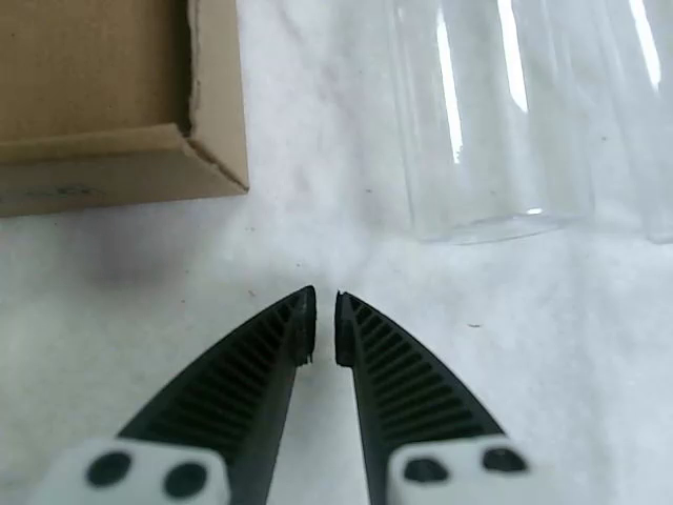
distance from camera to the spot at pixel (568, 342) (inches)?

Approx. 7.1 in.

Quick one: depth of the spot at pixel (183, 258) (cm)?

Approx. 18.6 cm.

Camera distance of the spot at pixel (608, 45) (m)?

Approx. 0.199 m.

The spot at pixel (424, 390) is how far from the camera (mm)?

Approx. 99 mm.

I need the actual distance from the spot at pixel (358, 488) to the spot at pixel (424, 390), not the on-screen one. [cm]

Approx. 9.5 cm.

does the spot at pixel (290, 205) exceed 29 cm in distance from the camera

Nope.

